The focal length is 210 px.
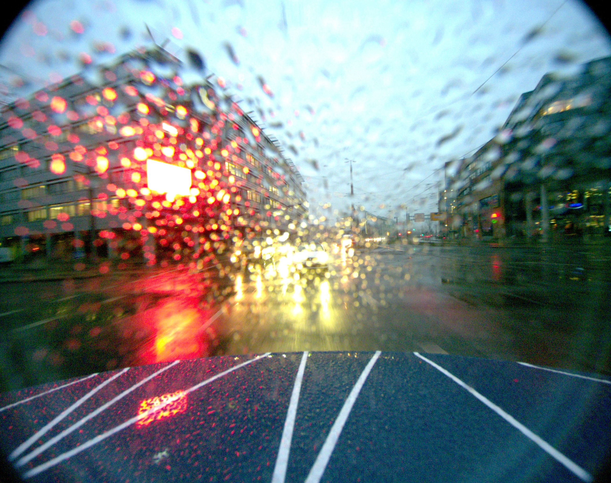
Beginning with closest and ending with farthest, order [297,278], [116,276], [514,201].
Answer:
[297,278] < [116,276] < [514,201]

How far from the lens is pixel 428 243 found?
3507 cm

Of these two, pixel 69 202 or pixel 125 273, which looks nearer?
pixel 125 273

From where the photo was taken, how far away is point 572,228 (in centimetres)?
4562

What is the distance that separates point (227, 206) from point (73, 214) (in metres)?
20.8

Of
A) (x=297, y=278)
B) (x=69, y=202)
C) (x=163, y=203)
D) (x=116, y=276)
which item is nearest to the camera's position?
(x=297, y=278)

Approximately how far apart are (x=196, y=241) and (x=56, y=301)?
22.5m

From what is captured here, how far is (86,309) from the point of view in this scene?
594 centimetres

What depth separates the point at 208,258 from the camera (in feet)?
82.9

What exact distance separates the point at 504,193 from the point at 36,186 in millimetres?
82973

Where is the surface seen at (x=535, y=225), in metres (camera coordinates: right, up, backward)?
(47.87, 3.76, -44.84)

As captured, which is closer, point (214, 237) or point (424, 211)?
point (214, 237)

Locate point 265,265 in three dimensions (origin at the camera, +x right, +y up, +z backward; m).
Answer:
(-2.74, -1.41, -14.20)

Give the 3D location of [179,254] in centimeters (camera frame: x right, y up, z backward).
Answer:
(-1900, -152, -3200)

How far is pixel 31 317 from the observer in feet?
17.8

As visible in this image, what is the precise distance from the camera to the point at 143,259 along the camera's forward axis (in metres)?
25.6

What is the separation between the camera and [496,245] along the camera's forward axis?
2235cm

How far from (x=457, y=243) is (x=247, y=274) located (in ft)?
94.0

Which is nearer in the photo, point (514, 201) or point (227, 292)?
point (227, 292)

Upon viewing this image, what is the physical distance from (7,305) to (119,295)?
2.91 meters

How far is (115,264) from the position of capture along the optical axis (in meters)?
21.6

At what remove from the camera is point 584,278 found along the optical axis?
6.99 m

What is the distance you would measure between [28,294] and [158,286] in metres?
4.58
